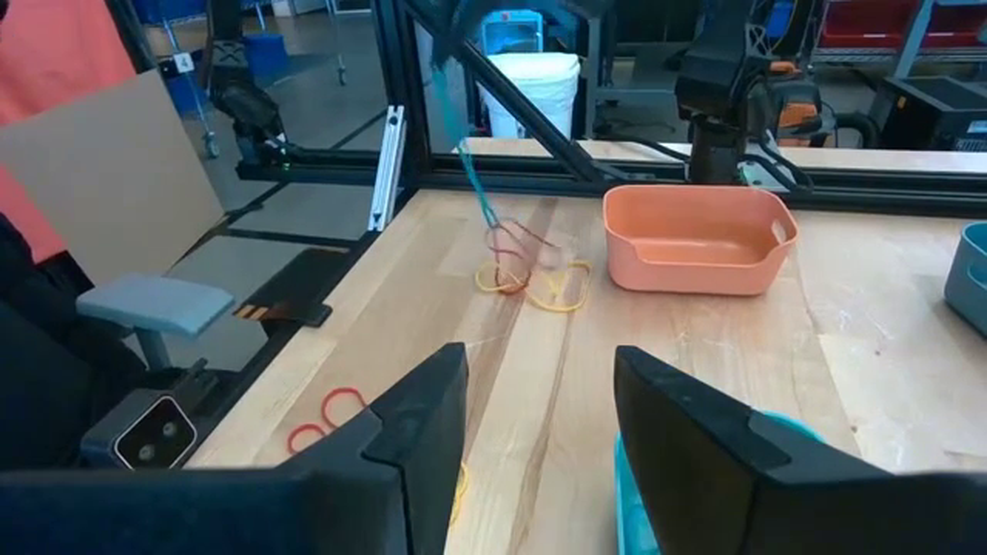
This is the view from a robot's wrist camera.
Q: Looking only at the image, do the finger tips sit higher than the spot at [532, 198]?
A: No.
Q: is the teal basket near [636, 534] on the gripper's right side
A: Yes.
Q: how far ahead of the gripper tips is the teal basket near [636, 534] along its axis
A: 9.5 centimetres.
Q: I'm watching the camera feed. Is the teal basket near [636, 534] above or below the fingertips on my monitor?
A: Below.
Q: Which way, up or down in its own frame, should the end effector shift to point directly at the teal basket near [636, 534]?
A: Down.
